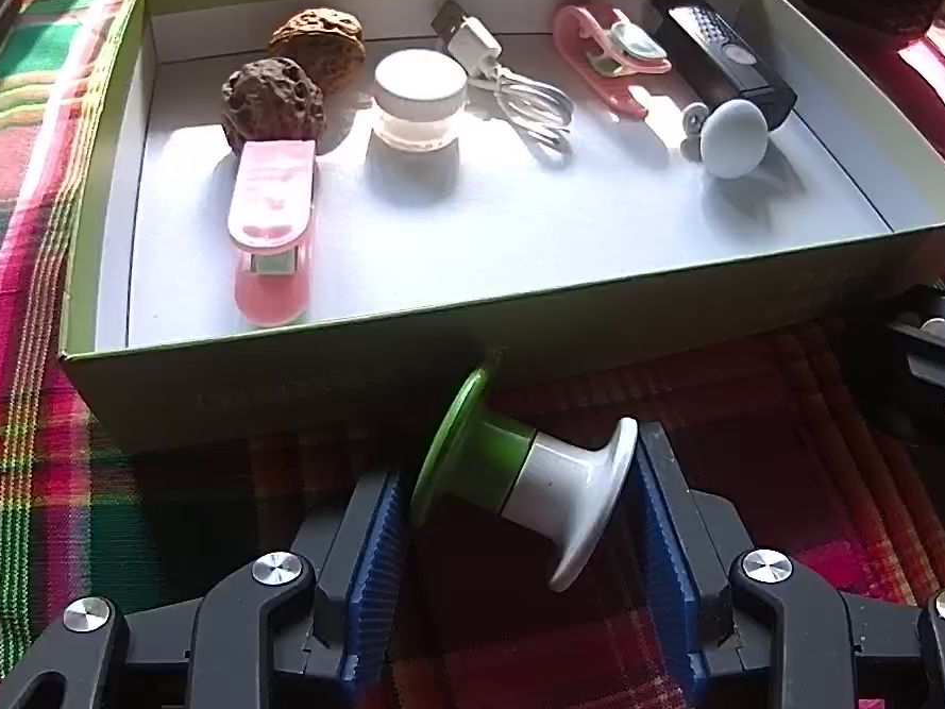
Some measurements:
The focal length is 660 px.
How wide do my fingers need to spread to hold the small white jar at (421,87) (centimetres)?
Probably around 2.6 centimetres.

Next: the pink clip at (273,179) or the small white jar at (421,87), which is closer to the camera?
The pink clip, it seems.

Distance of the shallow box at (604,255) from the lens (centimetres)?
The depth is 17.6 centimetres.

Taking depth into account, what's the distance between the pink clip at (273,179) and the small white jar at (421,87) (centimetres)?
Approximately 5.7 centimetres.

